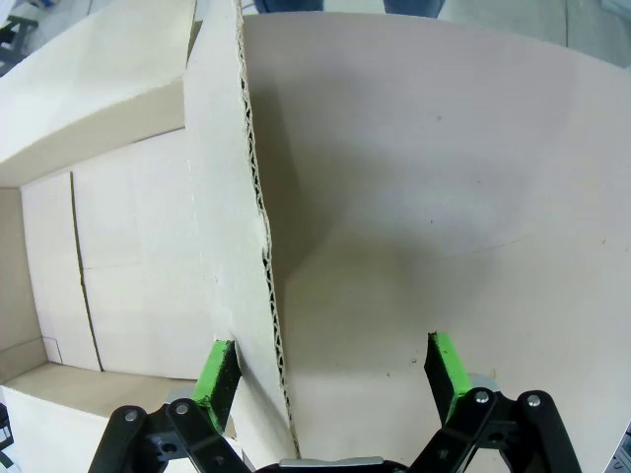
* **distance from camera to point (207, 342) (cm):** 32.1
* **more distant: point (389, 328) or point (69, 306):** point (69, 306)
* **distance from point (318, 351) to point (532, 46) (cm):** 33.8
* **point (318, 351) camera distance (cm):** 30.7
